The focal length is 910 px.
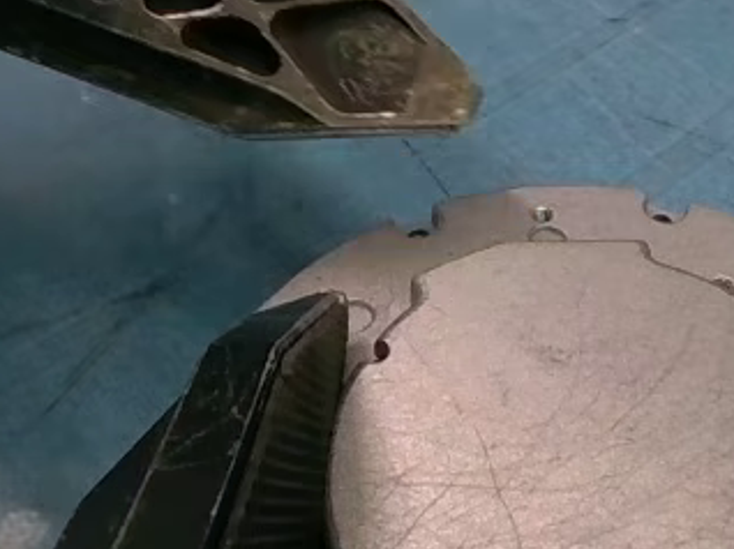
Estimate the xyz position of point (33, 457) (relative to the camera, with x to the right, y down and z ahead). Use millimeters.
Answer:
(-50, 28, 145)

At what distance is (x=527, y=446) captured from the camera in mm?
88

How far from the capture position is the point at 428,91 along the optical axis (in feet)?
0.35

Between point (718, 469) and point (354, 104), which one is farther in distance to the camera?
point (354, 104)

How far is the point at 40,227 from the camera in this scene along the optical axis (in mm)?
174

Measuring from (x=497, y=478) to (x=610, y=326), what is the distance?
0.076 feet

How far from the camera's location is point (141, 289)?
16.4cm

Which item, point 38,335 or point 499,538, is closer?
point 499,538

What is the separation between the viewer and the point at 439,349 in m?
0.10

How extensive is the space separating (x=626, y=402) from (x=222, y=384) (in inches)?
1.57

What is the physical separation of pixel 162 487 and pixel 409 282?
0.05 m

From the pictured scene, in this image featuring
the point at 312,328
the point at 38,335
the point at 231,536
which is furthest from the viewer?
the point at 38,335

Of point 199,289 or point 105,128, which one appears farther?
point 105,128

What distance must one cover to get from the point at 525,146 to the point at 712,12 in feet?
0.23

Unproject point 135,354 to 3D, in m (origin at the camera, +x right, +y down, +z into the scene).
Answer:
(-0.038, 0.013, 0.156)

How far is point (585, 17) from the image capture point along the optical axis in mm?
212

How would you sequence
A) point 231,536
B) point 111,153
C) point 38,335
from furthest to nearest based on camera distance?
point 111,153 > point 38,335 > point 231,536

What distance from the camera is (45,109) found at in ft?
0.64

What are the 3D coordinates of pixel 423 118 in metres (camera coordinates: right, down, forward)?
(0.007, -0.019, 0.108)

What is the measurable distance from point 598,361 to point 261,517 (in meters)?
0.04

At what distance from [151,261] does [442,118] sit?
3.06 inches

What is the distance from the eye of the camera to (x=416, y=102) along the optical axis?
10.8 centimetres

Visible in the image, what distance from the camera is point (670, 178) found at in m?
0.18
